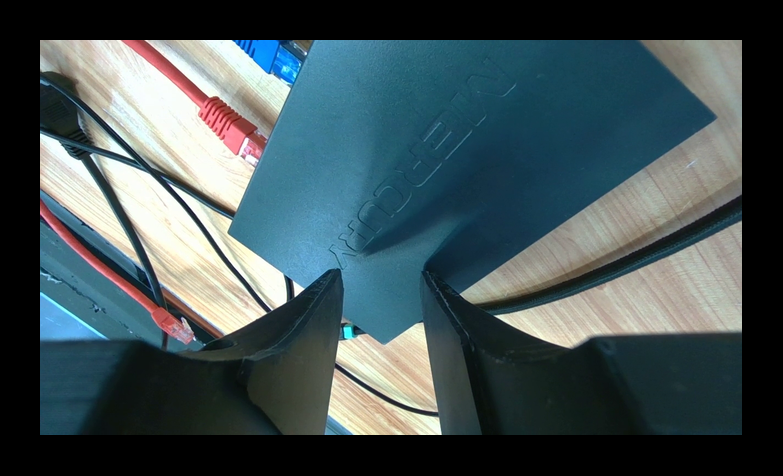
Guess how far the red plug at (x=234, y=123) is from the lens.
147 mm.

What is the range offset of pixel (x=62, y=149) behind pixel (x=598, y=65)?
128 mm.

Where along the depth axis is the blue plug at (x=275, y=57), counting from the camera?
122 mm.

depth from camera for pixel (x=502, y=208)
122 mm.

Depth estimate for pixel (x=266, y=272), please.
226 mm.

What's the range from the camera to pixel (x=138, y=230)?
244 mm.

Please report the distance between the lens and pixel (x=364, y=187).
134 mm.

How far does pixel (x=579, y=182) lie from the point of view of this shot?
109 mm.

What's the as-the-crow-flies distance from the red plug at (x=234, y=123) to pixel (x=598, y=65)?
131 mm.

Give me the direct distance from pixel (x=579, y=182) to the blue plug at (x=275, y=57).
110 mm.

